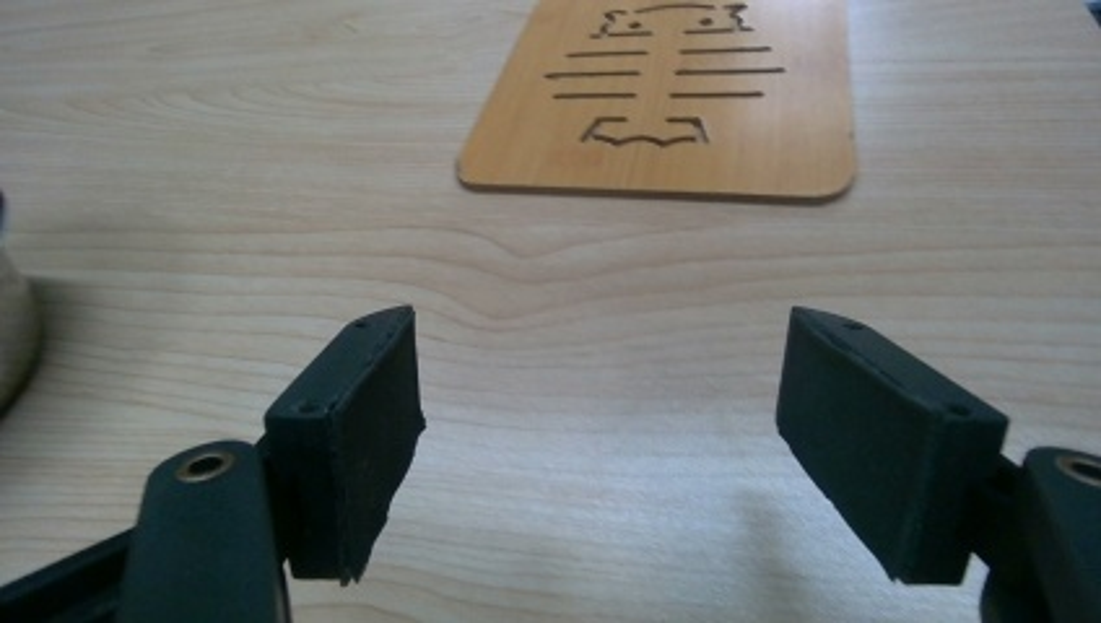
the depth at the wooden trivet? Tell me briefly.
Depth: 209 mm.
